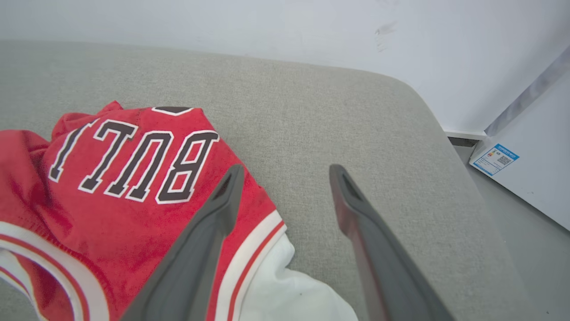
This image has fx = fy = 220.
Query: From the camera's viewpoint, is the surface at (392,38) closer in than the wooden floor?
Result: I can't see the wooden floor here.
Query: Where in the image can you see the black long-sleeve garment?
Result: This image doesn't seem to have a black long-sleeve garment in it.
Query: Compute the depth of the blue label in camera coordinates. (Unit: inches)
Result: 27.0 in
